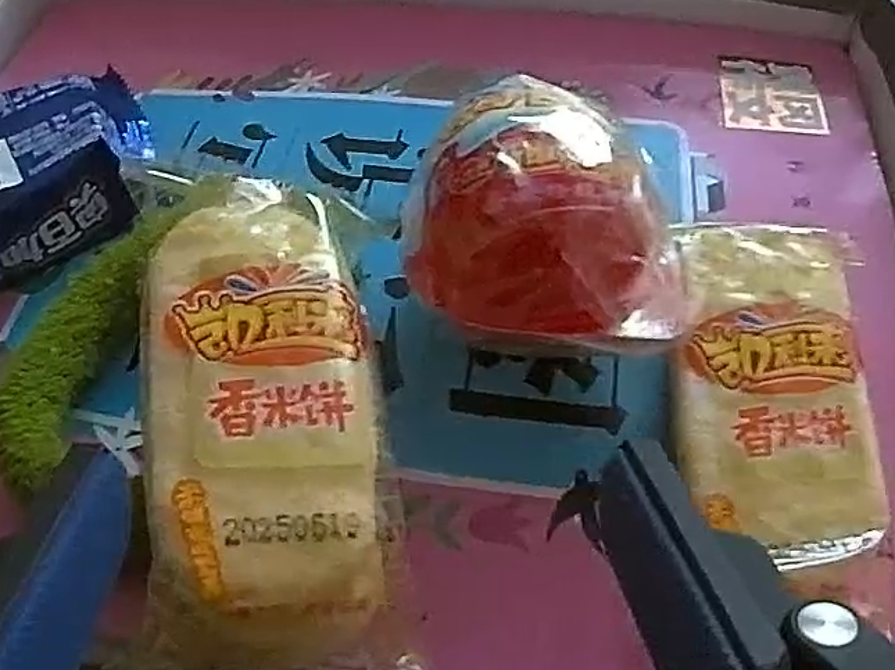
Suppose the image were accidentally flipped horizontally. Would the yellow rice-cracker pack then show up to the right or left of the red plastic-wrapped egg located at (533, 222)?

Right

If the camera were centred on the yellow rice-cracker pack and should pan to centre the red plastic-wrapped egg located at (533, 222), which pan direction would be an error, right or left?

Left

